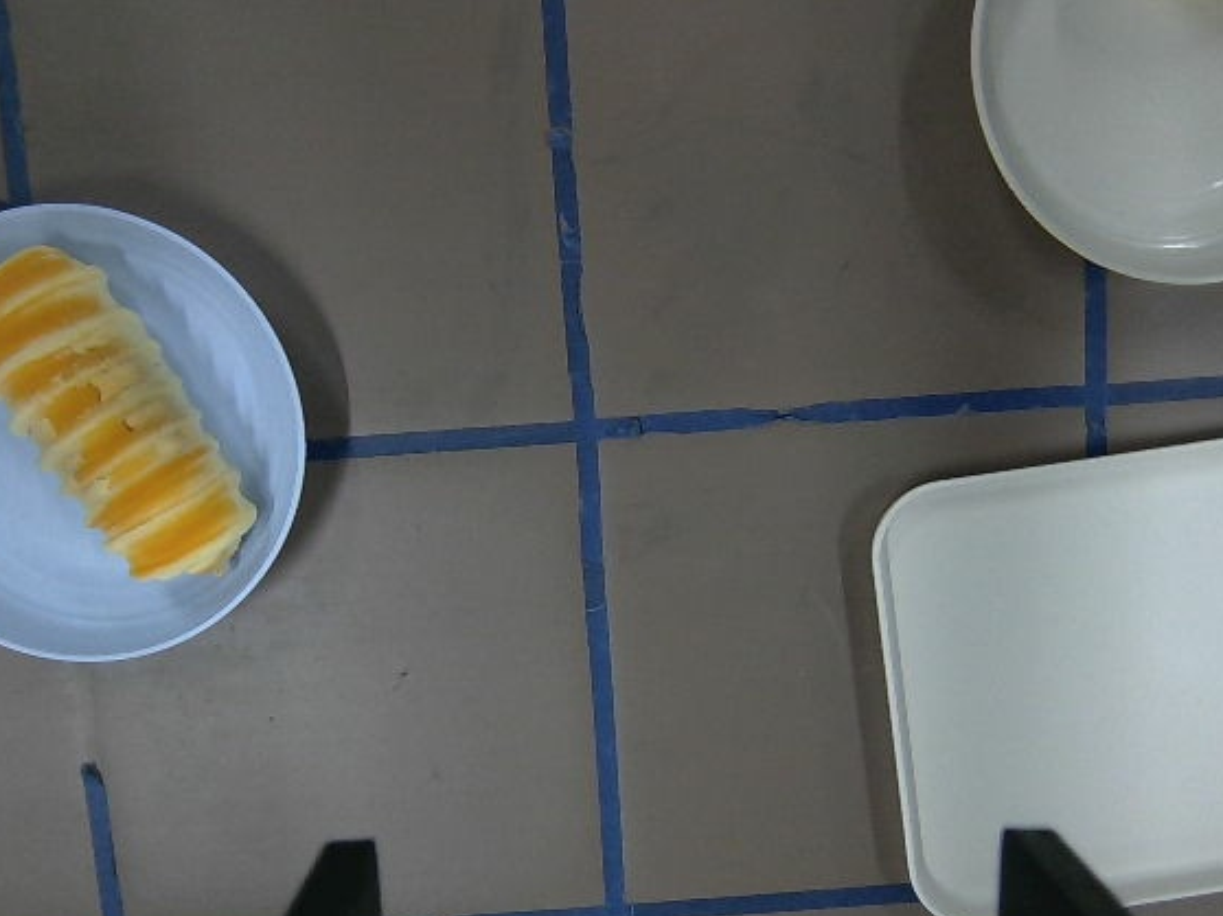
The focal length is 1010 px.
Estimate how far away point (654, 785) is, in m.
0.49
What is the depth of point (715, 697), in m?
0.49
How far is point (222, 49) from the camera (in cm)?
44.7
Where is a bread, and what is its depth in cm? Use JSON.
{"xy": [88, 388], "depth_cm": 42.0}
